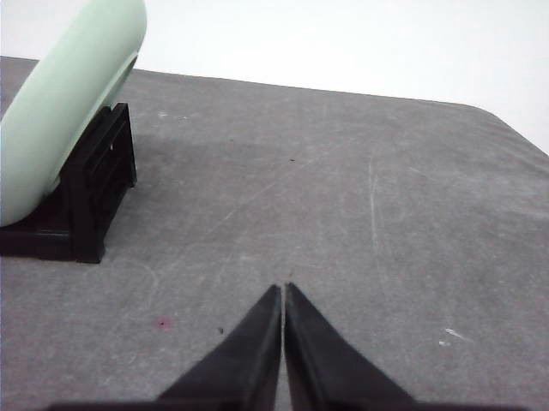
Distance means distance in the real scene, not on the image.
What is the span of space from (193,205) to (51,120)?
6.54 inches

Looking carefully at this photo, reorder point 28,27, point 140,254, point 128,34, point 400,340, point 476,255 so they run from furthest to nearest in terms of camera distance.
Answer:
point 28,27
point 476,255
point 140,254
point 400,340
point 128,34

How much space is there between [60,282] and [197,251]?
0.309 feet

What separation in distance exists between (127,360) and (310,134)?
0.374 m

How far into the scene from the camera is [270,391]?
91mm

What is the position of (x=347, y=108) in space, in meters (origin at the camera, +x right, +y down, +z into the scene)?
(0.108, -0.158, 0.636)

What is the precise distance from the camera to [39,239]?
26.8 centimetres

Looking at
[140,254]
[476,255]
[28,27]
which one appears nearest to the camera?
[140,254]

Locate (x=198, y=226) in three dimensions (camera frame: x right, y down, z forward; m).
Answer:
(-0.071, 0.019, 0.330)

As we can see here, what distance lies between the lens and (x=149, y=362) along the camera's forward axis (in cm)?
22.2

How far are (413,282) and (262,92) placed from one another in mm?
444

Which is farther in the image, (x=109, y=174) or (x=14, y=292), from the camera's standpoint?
(x=109, y=174)

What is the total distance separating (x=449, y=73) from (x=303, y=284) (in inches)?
21.95

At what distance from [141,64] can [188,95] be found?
14.3 centimetres

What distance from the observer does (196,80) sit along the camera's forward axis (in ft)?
2.151

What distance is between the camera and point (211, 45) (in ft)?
2.141

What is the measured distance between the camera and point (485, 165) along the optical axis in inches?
19.88

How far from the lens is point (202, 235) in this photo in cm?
32.0

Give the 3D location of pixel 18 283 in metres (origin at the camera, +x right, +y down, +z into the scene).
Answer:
(-0.174, 0.053, 0.257)

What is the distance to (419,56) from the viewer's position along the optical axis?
0.663 meters

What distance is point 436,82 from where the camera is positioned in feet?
2.249

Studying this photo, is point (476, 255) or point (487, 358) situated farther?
point (476, 255)

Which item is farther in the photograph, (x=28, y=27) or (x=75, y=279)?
(x=28, y=27)
